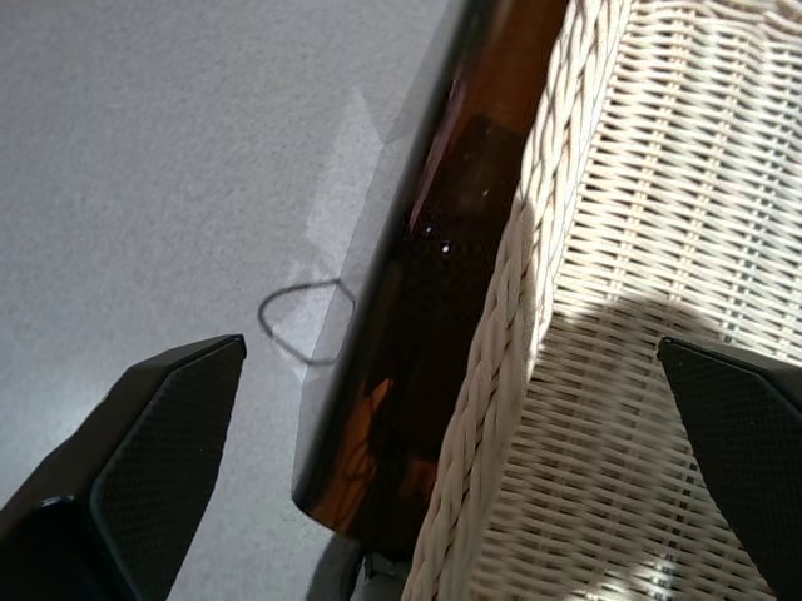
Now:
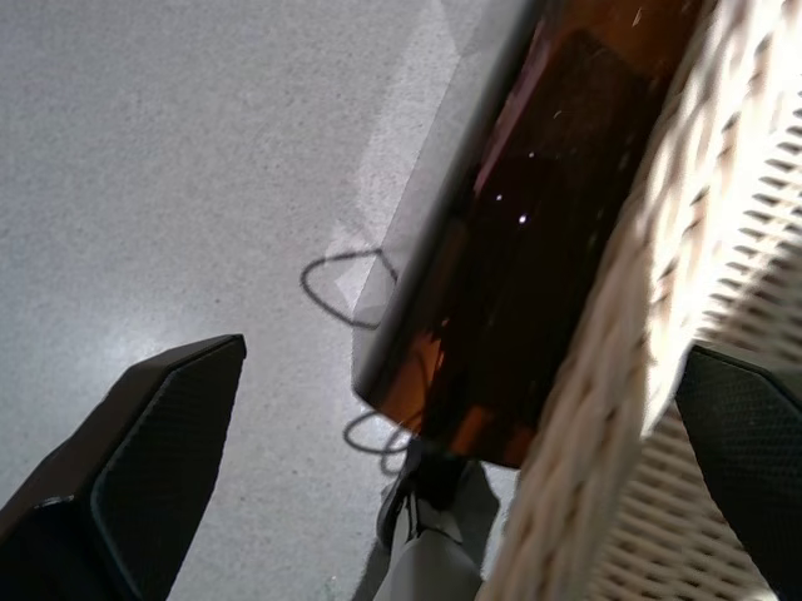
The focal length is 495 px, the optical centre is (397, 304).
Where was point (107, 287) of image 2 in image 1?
[57, 380]
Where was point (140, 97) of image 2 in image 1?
[84, 195]
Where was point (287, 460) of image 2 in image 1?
[249, 533]
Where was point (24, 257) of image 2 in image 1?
out of view
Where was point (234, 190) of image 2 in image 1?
[181, 278]
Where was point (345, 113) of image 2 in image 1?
[282, 200]
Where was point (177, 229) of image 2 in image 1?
[126, 318]
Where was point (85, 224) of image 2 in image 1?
[32, 320]
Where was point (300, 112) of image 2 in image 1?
[240, 201]
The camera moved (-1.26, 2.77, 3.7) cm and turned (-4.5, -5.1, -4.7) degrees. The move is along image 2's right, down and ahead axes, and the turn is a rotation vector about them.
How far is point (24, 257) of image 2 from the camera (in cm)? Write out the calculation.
Match in image 1: out of view, so can't triangulate
Estimated depth ~ 49.3 cm
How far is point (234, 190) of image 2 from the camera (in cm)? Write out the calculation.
Match in image 1: (181, 278)
Lens distortion: small
Corrected for the turn = (181, 278) rotated by (4.5, 5.1, 4.7) degrees = (234, 225)
Disparity in y = 225 - 190 = 35 px
Pixels from centre = 225 - 304 = -79 px
Depth = (focal length * move down - pixels from centre * move ahead) / disparity = (495 * 2.77 - (-79) * 3.7) / 35 = (1371.15 - (-292.3)) / 35 = 1663.45 / 35 = 47.5 cm
